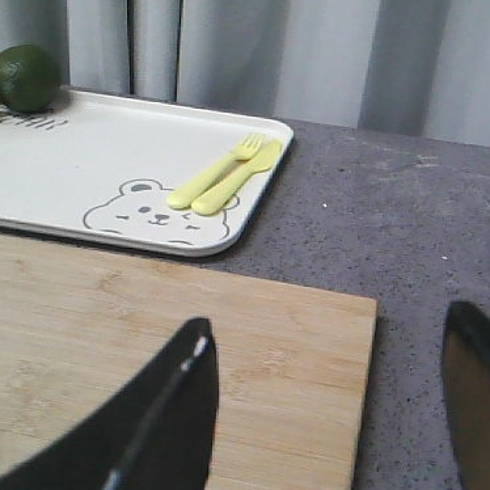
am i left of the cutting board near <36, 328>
No
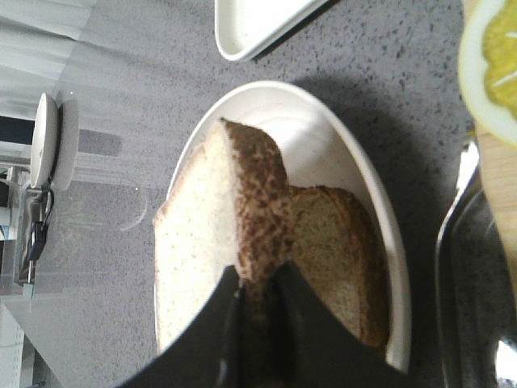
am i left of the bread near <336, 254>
Yes
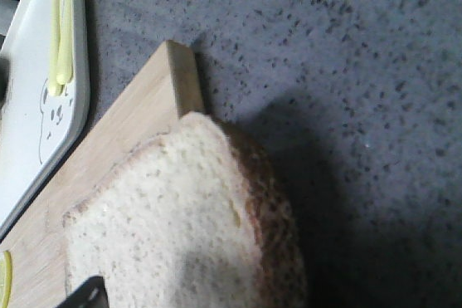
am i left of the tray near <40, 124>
No
